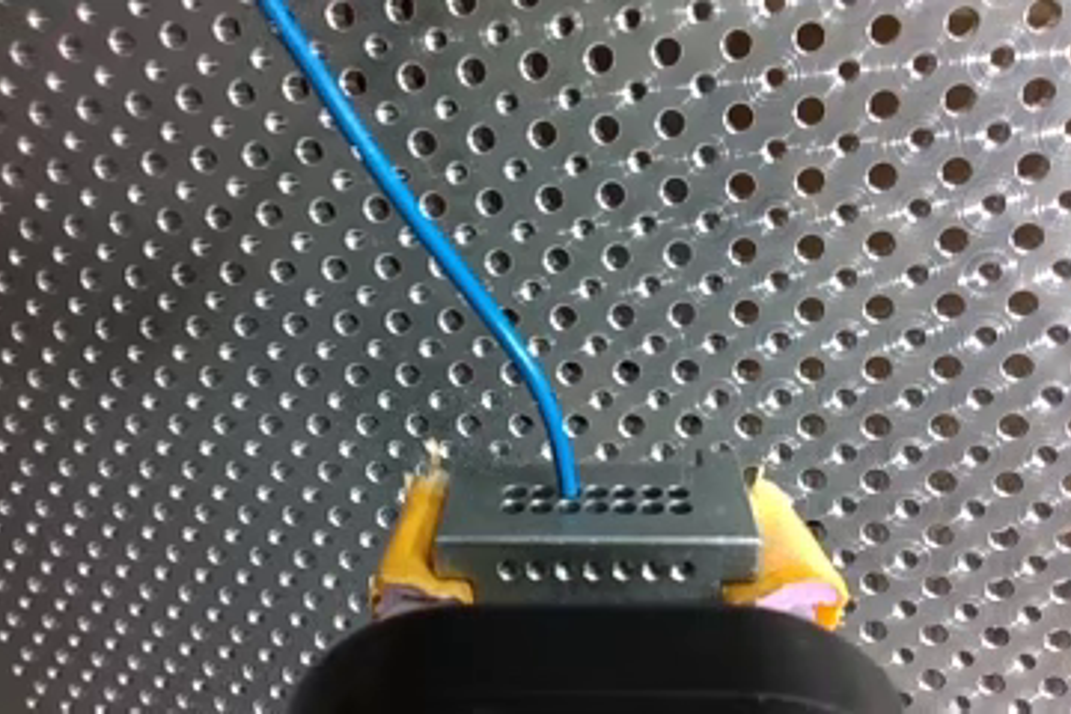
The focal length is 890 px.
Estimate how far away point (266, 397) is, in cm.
33.9
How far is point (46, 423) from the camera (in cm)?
36.9
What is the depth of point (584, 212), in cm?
28.4
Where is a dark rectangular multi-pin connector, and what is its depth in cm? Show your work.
Location: (599, 516)
Endpoints: (438, 528), (757, 528)
Size in pixels = 757 - 438 = 319 px
Actual size ~ 4.0 cm
Distance from the camera = focal length * actual size / size in pixels = 890 * 4.0 / 319 = 11.2 cm
